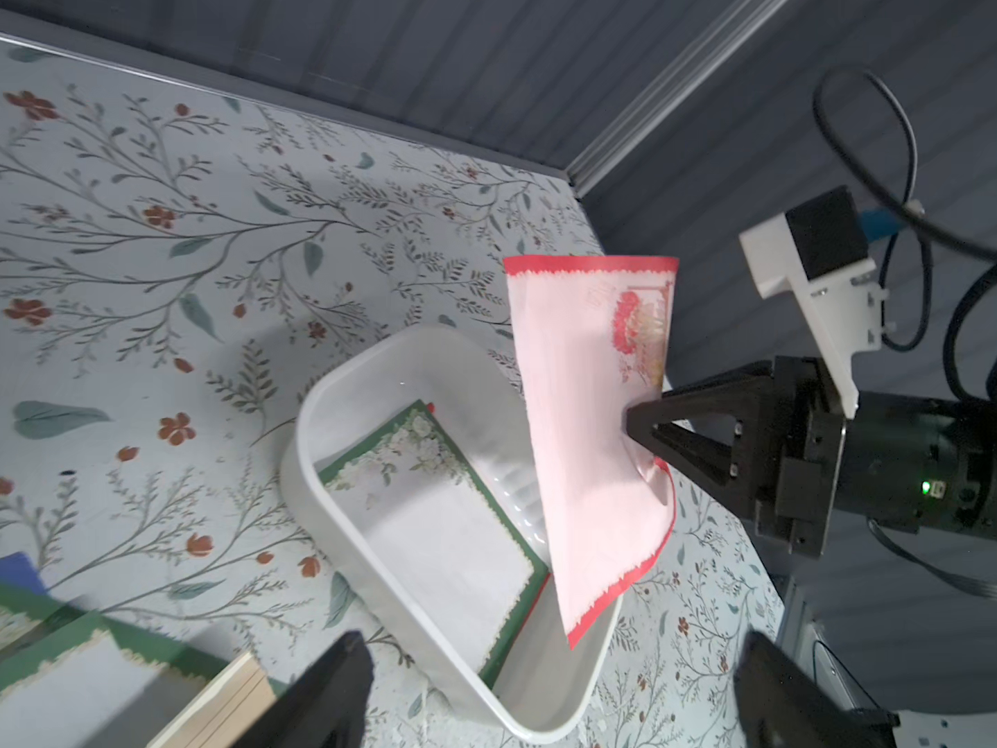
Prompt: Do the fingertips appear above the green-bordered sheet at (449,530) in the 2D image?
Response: No.

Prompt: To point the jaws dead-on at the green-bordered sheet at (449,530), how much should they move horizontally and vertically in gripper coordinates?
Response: Left 7.4 cm, then down 15.3 cm.

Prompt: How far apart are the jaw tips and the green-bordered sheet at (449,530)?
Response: 26.2 cm.

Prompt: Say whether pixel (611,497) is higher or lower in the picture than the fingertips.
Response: Higher.

